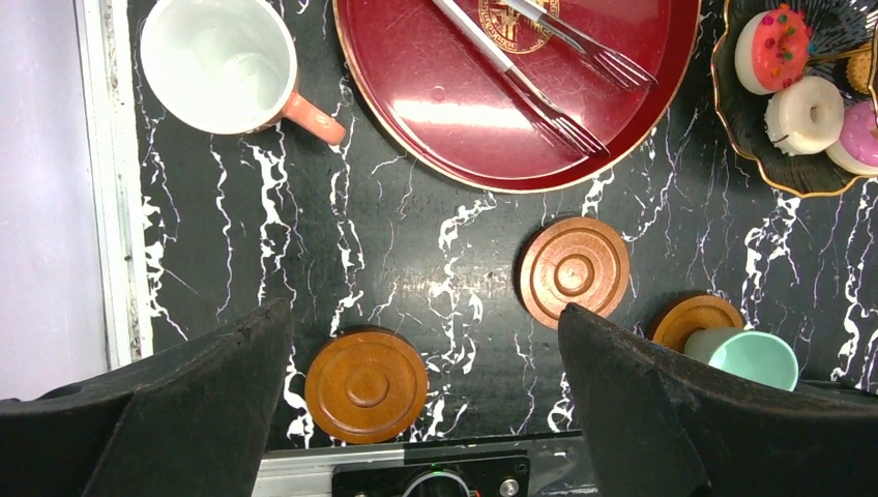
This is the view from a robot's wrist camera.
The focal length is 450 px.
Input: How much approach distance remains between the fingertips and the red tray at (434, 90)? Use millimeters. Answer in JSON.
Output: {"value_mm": 256}
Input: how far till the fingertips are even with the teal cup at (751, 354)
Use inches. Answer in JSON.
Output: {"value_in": 4.3}
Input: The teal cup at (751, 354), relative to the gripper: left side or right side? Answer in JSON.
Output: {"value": "right"}
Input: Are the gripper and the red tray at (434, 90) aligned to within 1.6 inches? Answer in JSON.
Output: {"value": false}
